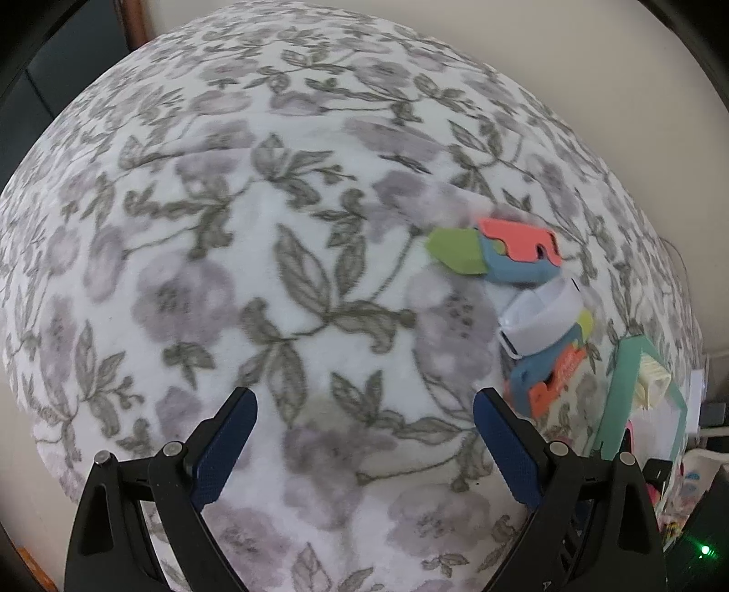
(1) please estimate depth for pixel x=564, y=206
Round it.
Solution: About 0.20 m from the camera.
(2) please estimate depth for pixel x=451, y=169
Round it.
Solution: About 0.18 m from the camera.
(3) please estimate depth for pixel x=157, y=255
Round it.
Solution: About 0.14 m from the camera.
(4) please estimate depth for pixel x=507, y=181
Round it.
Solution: About 0.19 m from the camera.
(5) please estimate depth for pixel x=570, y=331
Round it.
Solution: About 0.14 m from the camera.
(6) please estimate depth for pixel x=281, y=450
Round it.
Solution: About 0.13 m from the camera.
